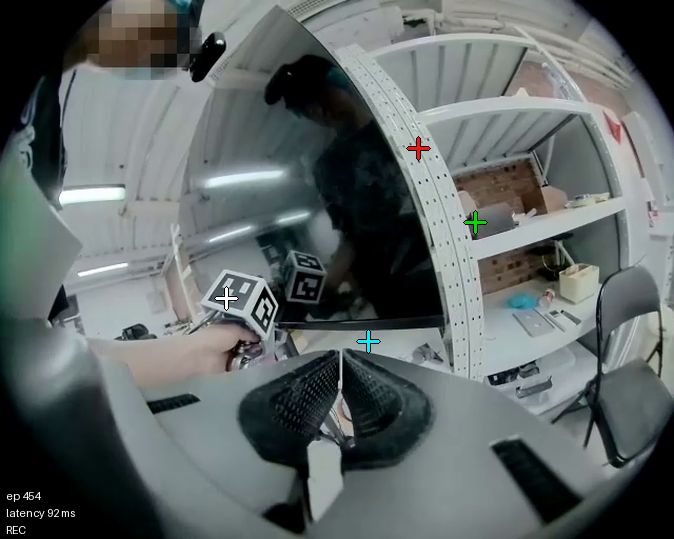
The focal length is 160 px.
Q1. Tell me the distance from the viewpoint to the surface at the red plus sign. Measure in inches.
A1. Estimated at 16 inches.

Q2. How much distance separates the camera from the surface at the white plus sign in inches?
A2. Estimated at 7 inches.

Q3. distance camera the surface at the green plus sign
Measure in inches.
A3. Approximately 16 inches.

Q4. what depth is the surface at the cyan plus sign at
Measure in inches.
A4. About 37 inches.

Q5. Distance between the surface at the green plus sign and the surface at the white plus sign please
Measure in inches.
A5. Looks like 25 inches.

